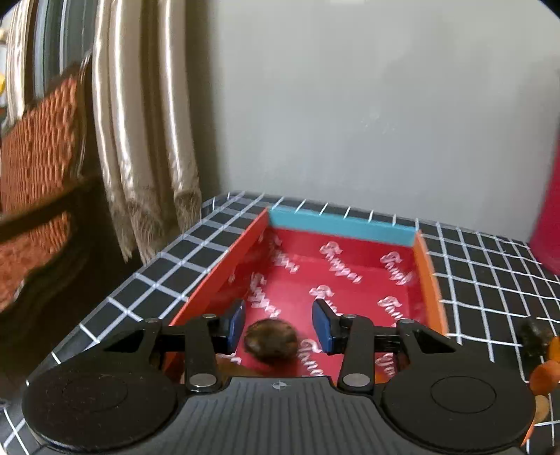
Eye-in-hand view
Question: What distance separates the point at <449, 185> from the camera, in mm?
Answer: It's roughly 370 millimetres from the lens.

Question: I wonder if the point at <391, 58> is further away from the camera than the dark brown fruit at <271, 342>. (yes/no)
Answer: yes

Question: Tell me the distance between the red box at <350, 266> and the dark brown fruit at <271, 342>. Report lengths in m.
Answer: Approximately 0.149 metres.

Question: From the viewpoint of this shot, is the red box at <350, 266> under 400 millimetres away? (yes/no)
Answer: yes

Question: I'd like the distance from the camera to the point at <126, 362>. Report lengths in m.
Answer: About 0.061 metres.

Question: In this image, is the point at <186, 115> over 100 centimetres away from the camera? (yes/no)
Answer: no

